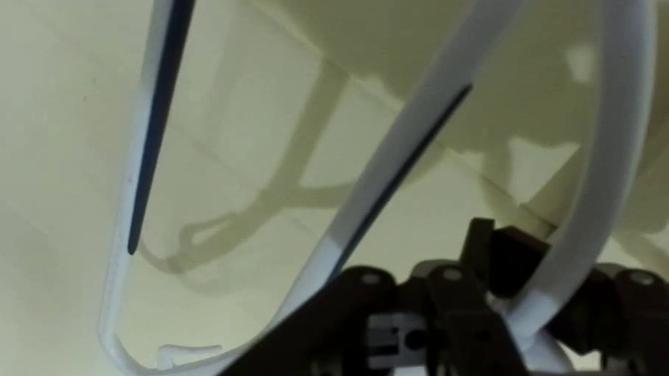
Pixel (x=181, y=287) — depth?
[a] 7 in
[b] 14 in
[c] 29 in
[b]

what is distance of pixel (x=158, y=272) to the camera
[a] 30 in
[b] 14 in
[b]

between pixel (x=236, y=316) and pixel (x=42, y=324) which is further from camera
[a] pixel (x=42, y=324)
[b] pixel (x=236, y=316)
[a]

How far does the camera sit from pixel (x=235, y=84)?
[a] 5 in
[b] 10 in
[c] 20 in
[b]

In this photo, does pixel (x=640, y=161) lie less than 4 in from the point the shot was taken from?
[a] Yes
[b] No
[b]

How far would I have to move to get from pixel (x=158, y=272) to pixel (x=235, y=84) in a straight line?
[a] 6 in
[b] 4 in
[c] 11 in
[a]

